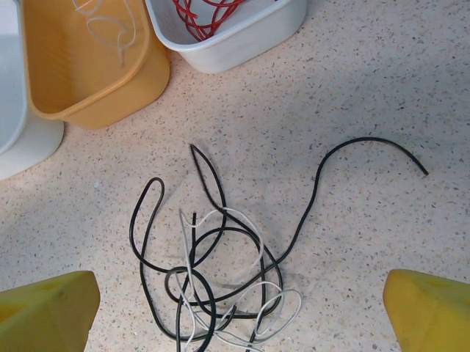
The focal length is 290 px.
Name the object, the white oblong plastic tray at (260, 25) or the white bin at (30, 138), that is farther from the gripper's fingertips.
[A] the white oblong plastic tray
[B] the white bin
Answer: [B]
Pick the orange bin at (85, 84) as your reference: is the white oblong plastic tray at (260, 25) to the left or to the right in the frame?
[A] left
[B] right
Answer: [B]
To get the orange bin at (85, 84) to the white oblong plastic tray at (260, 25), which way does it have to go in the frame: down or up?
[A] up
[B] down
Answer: [A]
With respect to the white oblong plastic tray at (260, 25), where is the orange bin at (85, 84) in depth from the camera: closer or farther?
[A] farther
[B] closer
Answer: [A]
